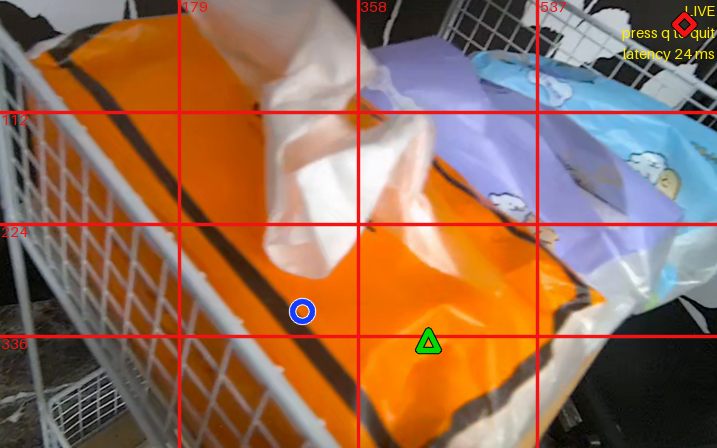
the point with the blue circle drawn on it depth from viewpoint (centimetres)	10.9
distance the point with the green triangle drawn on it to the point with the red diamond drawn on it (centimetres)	61.7
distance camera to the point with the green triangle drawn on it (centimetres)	10.9
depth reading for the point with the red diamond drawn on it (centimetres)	58.6
